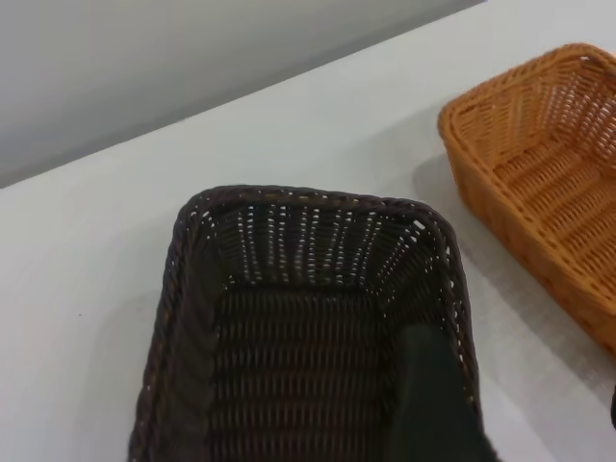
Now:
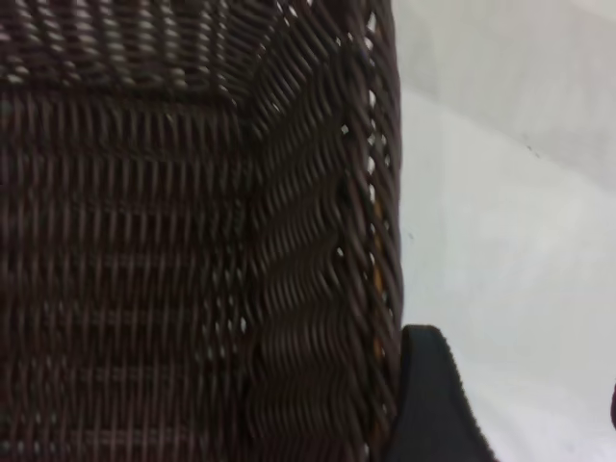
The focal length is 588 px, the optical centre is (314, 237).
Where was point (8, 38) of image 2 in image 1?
[256, 263]
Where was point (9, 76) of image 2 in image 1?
[251, 281]
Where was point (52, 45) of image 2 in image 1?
[279, 265]
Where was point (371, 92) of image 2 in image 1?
[451, 281]
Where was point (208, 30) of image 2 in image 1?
[359, 255]
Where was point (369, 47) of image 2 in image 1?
[448, 261]
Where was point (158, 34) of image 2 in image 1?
[334, 258]
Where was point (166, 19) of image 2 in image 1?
[339, 251]
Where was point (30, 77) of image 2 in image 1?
[261, 281]
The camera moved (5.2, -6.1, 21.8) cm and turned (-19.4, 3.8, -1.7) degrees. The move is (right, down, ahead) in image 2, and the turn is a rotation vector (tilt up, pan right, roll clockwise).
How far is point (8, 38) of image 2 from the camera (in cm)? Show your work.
Same point in image 1: (256, 263)
Lens distortion: small
With the camera's turn undone = (256, 263) rotated by (19.4, -3.8, 1.7) degrees = (215, 55)
Disparity in x = 215 - 8 = 207 px
Pixels from centre = 215 - 314 = -99 px
Depth = (focal length × move right - pixels from centre × move ahead) / disparity = (588 × 5.2 - (-99) × 21.8) / 207 = (3057.6 - (-2158.2)) / 207 = 5215.8 / 207 = 25.2 cm
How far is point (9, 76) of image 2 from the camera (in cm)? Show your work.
Same point in image 1: (251, 281)
Lens distortion: small
With the camera's turn undone = (251, 281) rotated by (19.4, -3.8, 1.7) degrees = (210, 75)
Disparity in x = 210 - 9 = 201 px
Pixels from centre = 210 - 314 = -104 px
Depth = (focal length × move right - pixels from centre × move ahead) / disparity = (588 × 5.2 - (-104) × 21.8) / 201 = (3057.6 - (-2267.2)) / 201 = 5324.8 / 201 = 26.5 cm
